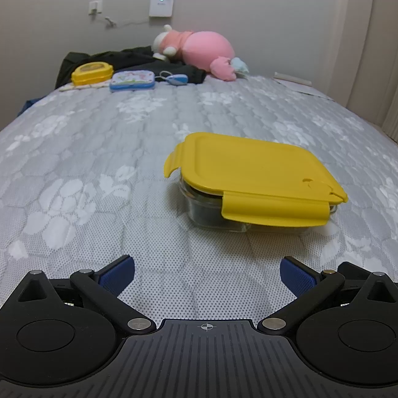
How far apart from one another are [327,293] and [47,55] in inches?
66.73

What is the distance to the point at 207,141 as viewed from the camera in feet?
0.966

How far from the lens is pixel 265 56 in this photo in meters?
1.168

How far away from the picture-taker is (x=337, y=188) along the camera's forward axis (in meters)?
0.238

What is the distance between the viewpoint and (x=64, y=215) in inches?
9.89

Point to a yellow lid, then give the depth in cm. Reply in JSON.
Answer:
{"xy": [252, 171], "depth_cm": 25.0}

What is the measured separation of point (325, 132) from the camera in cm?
58.8

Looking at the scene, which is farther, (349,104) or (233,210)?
(349,104)

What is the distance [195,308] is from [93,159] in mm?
287

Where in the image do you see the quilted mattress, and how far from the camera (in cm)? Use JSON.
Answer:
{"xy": [83, 184], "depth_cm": 30.0}

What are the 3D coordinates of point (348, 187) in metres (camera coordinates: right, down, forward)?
(0.289, -0.024, 0.375)

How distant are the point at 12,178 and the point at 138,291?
0.981 ft

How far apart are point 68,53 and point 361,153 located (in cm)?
154.2

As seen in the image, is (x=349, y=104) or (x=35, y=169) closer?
(x=35, y=169)

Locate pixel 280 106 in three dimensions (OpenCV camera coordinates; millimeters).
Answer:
(283, -326, 721)

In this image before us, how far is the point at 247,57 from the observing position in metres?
1.174

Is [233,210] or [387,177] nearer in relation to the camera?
[233,210]

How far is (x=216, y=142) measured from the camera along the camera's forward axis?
0.293 meters

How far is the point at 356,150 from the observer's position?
53.4 cm
